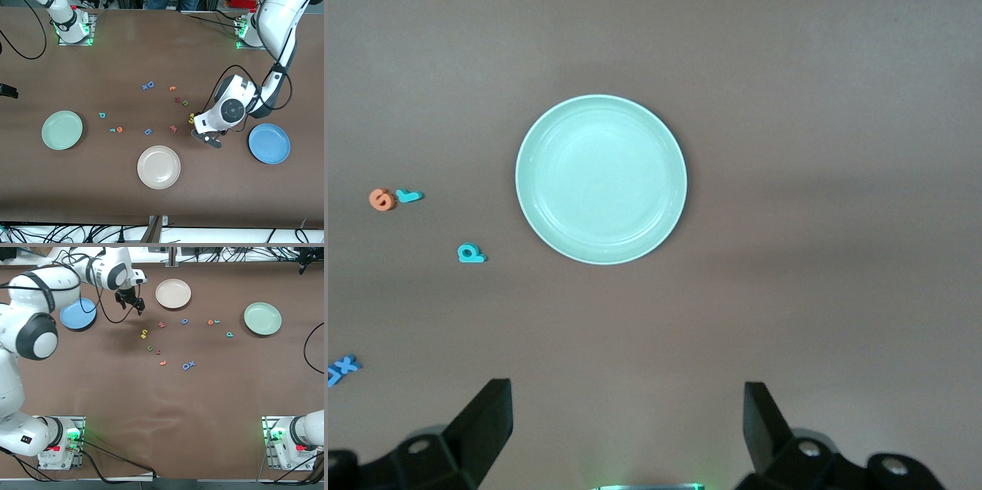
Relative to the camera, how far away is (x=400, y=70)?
0.437 meters

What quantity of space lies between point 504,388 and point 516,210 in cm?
38.2

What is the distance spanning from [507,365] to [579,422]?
0.472ft

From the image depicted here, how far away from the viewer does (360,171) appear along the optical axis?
473 millimetres

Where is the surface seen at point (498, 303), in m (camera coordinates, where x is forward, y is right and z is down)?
(0.536, -0.217, 0.078)

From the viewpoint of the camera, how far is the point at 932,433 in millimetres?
623

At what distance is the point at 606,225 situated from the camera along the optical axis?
1.621 feet

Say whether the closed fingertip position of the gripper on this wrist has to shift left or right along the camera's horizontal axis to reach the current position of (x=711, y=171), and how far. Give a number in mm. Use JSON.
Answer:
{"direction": "right", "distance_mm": 76}

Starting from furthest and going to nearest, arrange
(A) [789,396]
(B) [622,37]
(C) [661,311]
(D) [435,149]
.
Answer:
(A) [789,396]
(C) [661,311]
(D) [435,149]
(B) [622,37]

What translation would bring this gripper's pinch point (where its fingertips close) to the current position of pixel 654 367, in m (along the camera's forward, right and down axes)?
(0.410, 0.006, 0.117)

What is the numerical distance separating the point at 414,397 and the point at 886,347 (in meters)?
0.700

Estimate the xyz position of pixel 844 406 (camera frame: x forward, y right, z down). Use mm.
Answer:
(603, 287, 247)

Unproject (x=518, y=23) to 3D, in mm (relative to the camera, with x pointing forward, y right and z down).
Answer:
(424, -150, -242)

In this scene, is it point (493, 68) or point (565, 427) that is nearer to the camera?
point (493, 68)

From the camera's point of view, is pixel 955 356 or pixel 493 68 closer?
pixel 493 68

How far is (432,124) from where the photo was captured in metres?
0.457

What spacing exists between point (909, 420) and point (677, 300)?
1.388 ft

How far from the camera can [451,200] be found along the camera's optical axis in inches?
19.18

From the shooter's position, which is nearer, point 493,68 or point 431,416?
point 493,68

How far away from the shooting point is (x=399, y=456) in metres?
0.101

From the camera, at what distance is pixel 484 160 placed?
472 millimetres

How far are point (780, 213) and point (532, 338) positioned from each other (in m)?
0.376

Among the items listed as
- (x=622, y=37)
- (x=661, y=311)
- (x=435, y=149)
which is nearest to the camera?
(x=622, y=37)

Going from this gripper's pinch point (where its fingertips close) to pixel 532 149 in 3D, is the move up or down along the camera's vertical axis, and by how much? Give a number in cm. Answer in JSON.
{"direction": "up", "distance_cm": 17.1}

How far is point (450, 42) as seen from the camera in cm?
42.9

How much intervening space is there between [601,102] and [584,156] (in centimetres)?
6.6

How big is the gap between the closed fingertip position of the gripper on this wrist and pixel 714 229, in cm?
36.0
